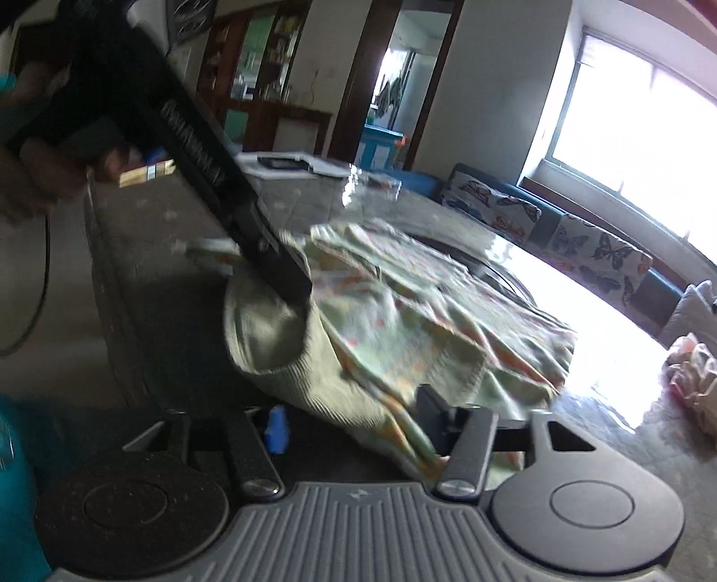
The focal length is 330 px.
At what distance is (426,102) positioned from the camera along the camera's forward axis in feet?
6.72

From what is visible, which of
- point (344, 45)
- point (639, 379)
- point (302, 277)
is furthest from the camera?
point (344, 45)

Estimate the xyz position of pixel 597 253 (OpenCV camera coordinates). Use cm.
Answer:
(130.1, -31.0, 146.2)

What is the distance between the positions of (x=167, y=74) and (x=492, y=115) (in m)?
2.32

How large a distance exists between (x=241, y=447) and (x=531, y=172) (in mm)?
2613

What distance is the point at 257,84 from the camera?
3.04 m

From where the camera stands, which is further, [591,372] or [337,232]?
[337,232]

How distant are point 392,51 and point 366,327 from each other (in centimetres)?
447.3

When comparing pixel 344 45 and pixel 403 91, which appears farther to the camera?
pixel 403 91

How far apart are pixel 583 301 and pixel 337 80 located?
9.364 feet

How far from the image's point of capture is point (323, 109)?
2.61 m

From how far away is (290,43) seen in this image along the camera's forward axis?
2.75 metres

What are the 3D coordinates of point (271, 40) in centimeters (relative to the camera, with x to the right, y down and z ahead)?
(-101.0, -312.6, 282.2)

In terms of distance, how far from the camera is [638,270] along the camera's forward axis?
1331mm

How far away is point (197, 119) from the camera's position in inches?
3.23

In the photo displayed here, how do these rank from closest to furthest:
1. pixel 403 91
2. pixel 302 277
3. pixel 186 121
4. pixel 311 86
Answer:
pixel 186 121 → pixel 302 277 → pixel 311 86 → pixel 403 91

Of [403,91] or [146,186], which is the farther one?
[403,91]

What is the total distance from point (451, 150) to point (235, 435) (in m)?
2.39

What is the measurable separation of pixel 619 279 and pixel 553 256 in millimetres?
419

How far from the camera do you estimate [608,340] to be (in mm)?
398

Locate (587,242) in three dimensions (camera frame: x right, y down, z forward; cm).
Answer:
(126.4, -37.5, 149.8)

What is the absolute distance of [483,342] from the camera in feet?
0.93

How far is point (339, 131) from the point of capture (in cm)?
264.0
